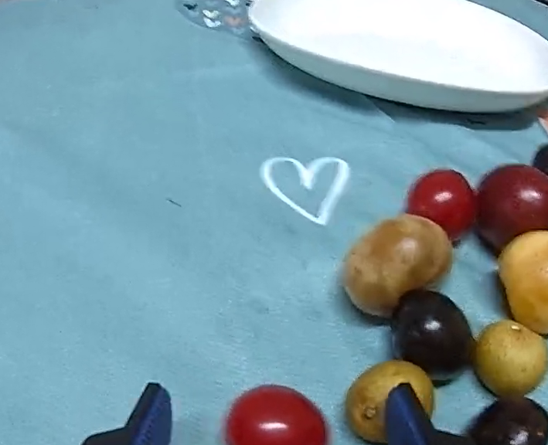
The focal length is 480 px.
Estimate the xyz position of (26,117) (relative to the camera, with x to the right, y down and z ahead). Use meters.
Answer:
(-0.160, -0.072, 0.276)

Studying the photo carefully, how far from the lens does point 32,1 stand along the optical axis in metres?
0.508

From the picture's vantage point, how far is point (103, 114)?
0.277 m

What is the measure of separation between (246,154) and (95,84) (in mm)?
141

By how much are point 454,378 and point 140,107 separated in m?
0.234

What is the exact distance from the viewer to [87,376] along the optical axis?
0.484 feet

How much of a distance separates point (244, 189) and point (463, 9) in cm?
34.1

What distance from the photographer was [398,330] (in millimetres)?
146

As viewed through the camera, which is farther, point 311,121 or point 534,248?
point 311,121

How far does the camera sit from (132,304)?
6.75 inches

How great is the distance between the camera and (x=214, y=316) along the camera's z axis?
0.170m

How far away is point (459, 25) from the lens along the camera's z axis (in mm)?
408

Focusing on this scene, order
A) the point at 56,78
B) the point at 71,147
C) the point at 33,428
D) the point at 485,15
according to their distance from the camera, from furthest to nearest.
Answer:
1. the point at 485,15
2. the point at 56,78
3. the point at 71,147
4. the point at 33,428

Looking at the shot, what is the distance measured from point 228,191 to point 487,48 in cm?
30.4

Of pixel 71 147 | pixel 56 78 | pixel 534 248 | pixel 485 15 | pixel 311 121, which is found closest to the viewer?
pixel 534 248

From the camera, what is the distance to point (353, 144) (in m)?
0.255

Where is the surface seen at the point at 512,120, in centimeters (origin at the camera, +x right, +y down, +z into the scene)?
(16.2, -7.3, 29.1)

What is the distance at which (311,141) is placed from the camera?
25.6 cm

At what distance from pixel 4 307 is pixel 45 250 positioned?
33 mm

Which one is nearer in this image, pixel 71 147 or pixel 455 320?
pixel 455 320

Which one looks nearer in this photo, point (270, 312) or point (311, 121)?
point (270, 312)

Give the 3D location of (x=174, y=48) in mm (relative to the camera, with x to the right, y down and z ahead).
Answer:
(-78, -140, 355)
